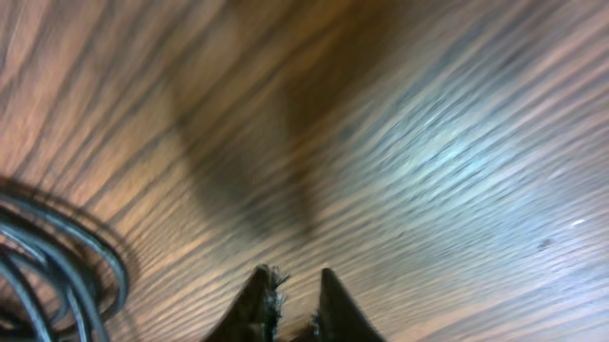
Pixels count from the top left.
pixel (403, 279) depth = 11.3 centimeters
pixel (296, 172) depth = 9.0 centimeters
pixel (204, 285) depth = 13.0 centimeters
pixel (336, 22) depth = 6.6 centimeters
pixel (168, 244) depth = 11.6 centimeters
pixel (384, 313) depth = 12.7 centimeters
